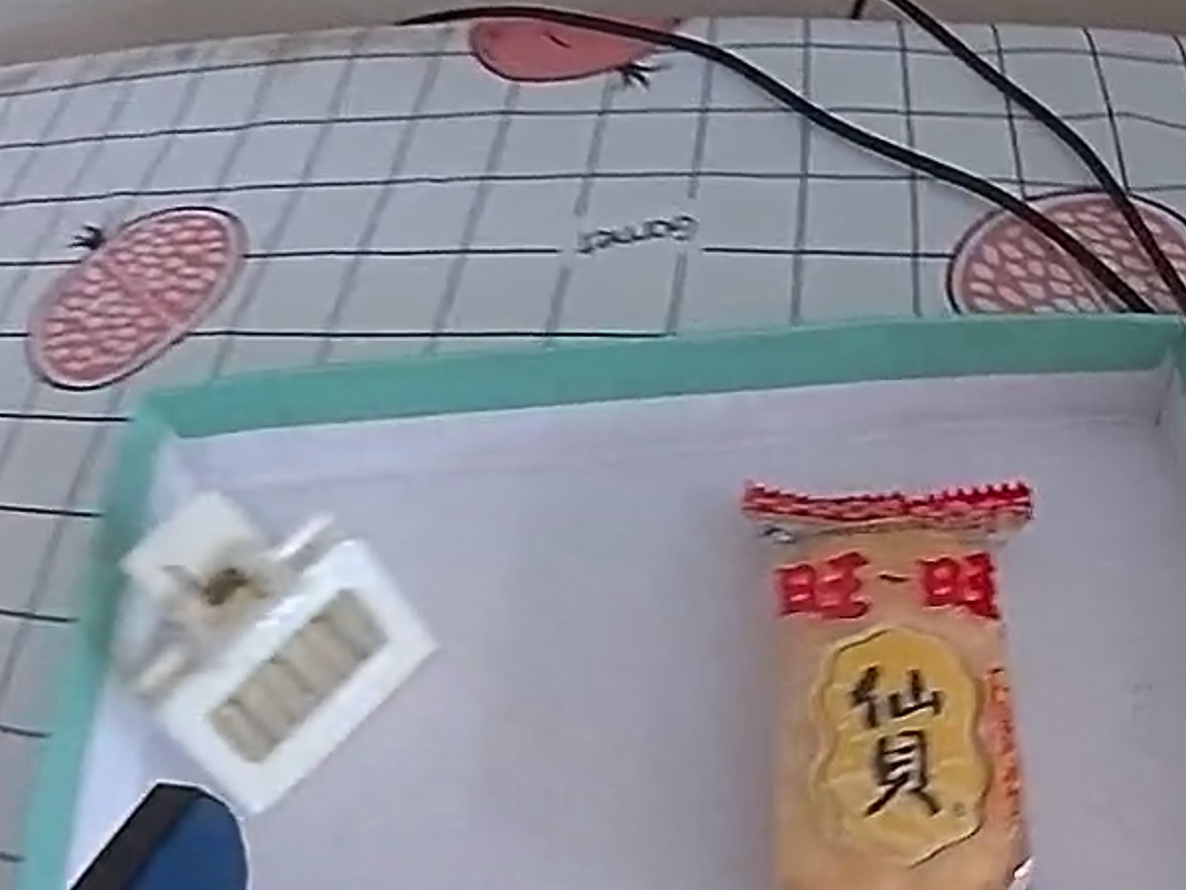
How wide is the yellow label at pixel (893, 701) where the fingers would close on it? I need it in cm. I'd estimate 2.6 cm.
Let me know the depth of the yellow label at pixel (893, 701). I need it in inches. Looks like 7.7 in.
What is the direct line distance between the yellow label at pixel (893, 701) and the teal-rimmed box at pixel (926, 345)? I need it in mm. It's about 82 mm.
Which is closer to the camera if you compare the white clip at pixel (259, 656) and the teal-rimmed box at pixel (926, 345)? That's the white clip.
